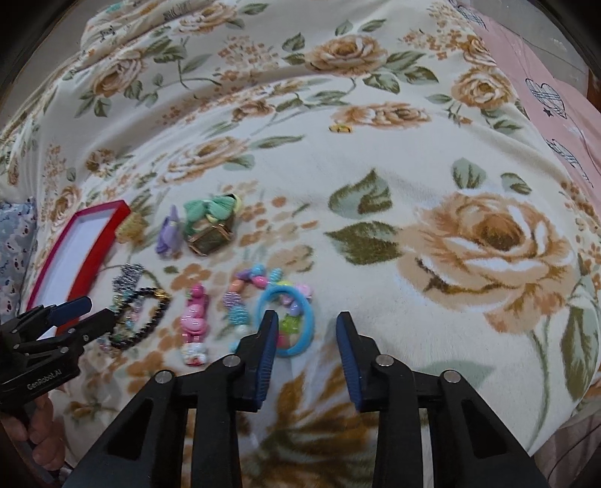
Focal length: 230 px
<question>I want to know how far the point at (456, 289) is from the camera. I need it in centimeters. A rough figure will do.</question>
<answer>12 centimeters</answer>
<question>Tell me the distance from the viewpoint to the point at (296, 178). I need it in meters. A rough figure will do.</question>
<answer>0.22 meters</answer>
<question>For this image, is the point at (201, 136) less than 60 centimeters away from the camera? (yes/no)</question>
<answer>Yes</answer>
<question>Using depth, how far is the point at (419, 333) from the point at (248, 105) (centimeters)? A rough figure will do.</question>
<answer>48 centimeters</answer>
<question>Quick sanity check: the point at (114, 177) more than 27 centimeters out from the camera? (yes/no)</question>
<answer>Yes</answer>
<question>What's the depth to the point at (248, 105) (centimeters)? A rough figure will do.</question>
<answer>39 centimeters</answer>
